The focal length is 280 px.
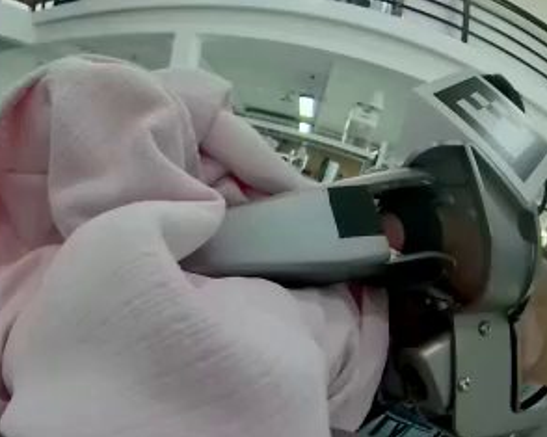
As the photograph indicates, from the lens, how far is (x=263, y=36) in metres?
2.771

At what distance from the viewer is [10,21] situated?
93.77 inches

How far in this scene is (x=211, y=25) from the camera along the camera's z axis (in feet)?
9.077

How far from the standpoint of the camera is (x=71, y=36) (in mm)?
2826

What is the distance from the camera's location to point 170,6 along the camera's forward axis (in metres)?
2.709

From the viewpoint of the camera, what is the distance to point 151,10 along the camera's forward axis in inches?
107.64

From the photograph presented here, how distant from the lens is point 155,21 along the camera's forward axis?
2.766 metres

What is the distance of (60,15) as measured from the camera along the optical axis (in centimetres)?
268.7

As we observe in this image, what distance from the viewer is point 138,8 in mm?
2699
